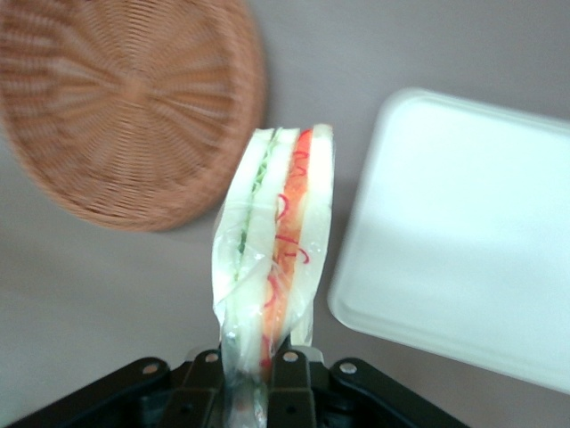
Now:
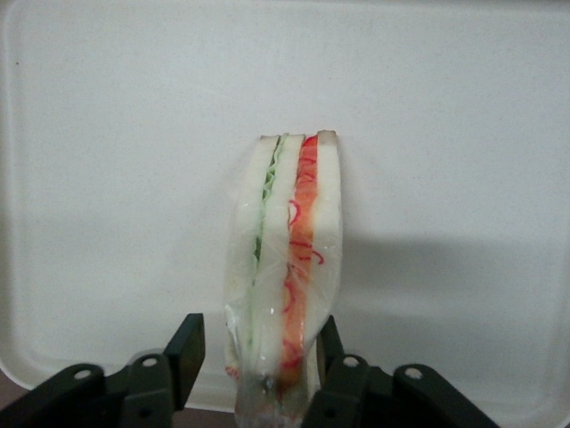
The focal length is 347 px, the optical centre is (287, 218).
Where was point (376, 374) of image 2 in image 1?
on the gripper
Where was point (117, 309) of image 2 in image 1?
[403, 287]
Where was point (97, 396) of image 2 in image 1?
on the gripper
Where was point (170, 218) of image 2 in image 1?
[454, 242]
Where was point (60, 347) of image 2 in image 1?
[360, 302]
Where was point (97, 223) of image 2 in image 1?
[407, 236]
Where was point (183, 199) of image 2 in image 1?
[465, 233]
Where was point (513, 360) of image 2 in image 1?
out of view
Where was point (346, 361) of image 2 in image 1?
on the gripper
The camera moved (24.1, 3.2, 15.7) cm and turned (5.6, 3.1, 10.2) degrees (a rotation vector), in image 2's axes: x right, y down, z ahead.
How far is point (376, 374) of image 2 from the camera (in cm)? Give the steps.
Same point in image 1: it moves with the camera, so can't triangulate
Estimated depth ≈ 11.4 cm
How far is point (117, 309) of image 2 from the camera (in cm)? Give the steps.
Same point in image 1: (403, 287)
Lens distortion: small
With the camera's turn undone = (403, 287) rotated by (-5.6, -3.1, -10.2) degrees = (398, 301)
Shift in x = 398 − 117 = 281 px
Pixels from centre = 398 − 287 = 111 px
Depth = (focal length × move right − pixels from centre × move ahead) ÷ shift = (347 × 24.1 − 111 × 15.7) ÷ 281 = (8362.7 − 1742.7) ÷ 281 = 6620 ÷ 281 = 23.6 cm
